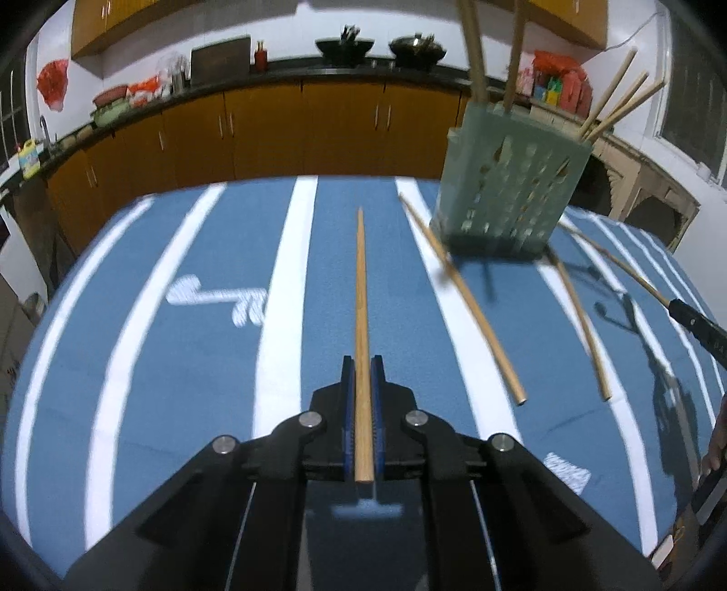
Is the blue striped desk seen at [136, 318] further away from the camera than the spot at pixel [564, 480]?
Yes.
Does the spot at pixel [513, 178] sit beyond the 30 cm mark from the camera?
No.
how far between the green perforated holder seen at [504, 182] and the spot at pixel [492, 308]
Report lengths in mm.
107 mm.
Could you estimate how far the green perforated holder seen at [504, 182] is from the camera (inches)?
8 in.
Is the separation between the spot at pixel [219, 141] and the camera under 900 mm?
No.
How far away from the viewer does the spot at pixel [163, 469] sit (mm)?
109 mm.
